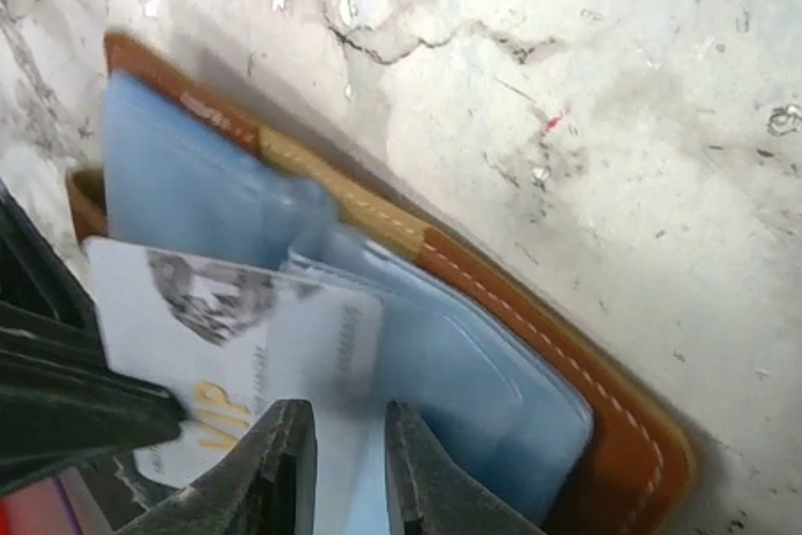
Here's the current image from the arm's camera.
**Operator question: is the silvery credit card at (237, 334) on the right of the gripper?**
No

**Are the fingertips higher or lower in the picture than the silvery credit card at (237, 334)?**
Lower

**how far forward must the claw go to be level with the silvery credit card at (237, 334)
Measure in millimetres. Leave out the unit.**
12

